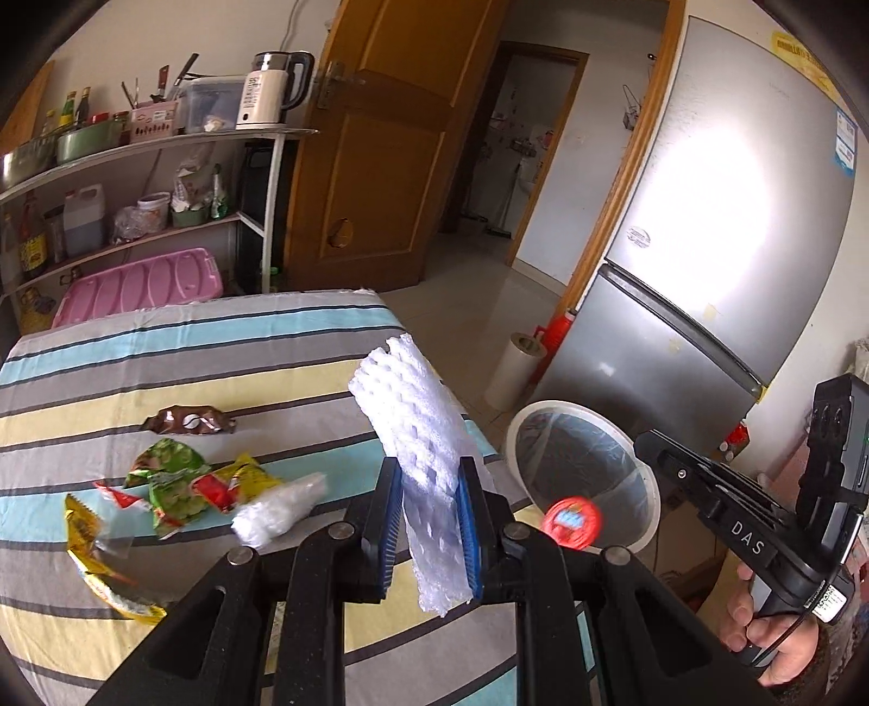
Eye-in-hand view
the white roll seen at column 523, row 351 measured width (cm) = 11.0
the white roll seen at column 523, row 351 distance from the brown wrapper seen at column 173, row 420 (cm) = 93.7
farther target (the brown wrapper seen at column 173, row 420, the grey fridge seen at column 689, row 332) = grey fridge
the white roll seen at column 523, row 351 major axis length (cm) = 27.2
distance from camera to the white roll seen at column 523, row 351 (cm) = 99.7
